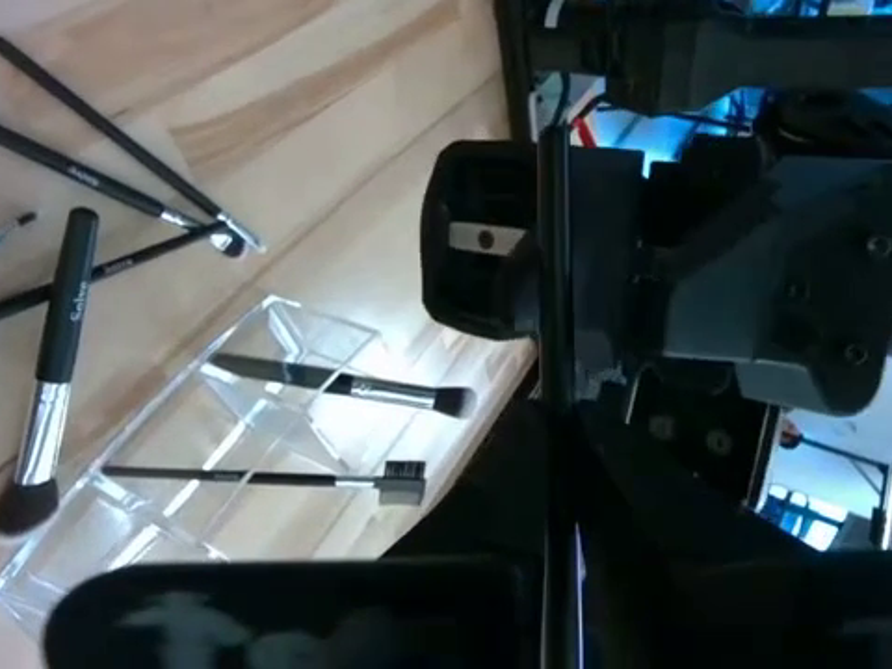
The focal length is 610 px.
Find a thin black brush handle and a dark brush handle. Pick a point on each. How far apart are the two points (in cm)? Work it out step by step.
Thin black brush handle: at (71, 281), depth: about 22.5 cm
Dark brush handle: at (21, 145), depth: about 21.6 cm
Offset across the image: about 5.0 cm
Depth offset = 22.5 - 21.6 = 0.9 cm
Straight-line distance = sqrt(offset across the image^2 + depth offset^2) = sqrt(5.0^2 + 0.9^2) = 5.1 cm
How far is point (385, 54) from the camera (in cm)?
36.9
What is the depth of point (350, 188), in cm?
37.3
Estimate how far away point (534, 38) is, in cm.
47.2
